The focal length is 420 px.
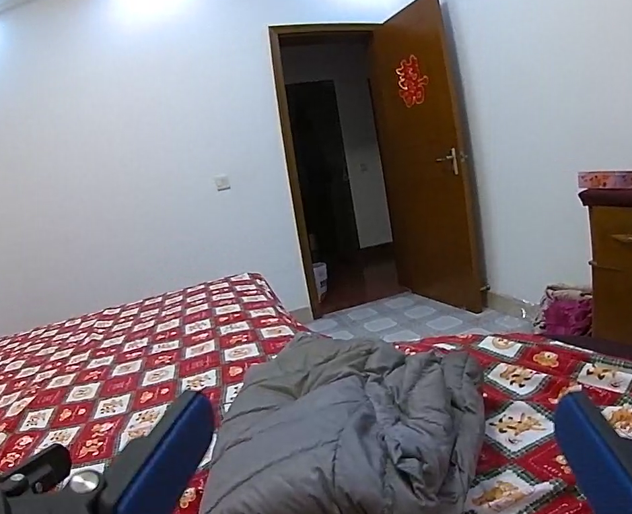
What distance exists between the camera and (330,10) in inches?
96.72

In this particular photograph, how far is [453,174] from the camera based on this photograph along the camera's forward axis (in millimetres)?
2126

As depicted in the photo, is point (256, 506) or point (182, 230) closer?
point (256, 506)

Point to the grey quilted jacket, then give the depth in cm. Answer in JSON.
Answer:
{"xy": [353, 451], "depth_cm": 19.2}

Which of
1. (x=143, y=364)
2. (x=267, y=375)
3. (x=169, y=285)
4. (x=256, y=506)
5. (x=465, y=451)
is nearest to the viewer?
(x=256, y=506)

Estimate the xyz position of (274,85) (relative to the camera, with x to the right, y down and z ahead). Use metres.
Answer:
(-0.283, -1.068, 2.411)

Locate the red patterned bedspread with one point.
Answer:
(581, 492)

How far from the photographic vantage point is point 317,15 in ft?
7.988

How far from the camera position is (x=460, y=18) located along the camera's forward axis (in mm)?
1809

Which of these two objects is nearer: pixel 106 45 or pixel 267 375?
pixel 267 375

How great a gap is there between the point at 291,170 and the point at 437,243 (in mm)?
1000

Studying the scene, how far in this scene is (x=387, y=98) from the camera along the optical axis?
258.3 centimetres

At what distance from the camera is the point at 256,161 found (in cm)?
243.1

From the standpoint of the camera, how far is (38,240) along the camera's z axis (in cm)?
203.2

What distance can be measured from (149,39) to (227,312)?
1.965m

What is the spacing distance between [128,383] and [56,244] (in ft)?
5.936

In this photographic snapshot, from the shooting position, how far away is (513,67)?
1.555 m

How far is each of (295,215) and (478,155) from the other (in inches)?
45.04

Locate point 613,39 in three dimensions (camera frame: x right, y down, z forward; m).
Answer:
(0.982, -0.786, 0.995)
